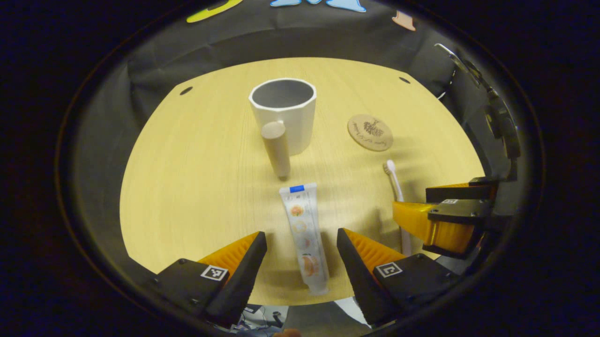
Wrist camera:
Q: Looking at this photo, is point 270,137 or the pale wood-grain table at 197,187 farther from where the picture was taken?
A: The pale wood-grain table at 197,187
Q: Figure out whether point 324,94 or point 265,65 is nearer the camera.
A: Point 324,94
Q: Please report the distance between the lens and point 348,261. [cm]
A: 9.9 cm
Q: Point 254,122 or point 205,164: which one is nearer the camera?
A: Point 205,164
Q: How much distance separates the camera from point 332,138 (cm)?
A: 25.4 cm
